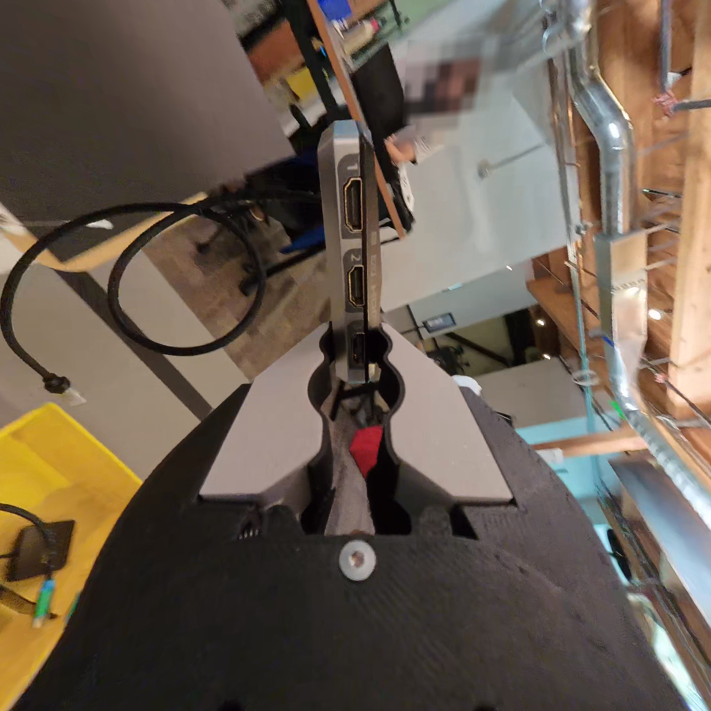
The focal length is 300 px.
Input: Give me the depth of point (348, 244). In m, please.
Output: I'd say 0.101 m.
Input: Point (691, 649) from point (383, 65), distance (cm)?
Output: Straight line: 797.7 cm.
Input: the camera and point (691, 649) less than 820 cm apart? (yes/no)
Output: yes
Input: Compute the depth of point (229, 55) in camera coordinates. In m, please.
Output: Somewhere near 0.474 m.
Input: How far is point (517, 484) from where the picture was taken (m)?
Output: I'd estimate 0.066 m.
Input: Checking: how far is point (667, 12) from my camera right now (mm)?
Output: Close to 1786 mm.
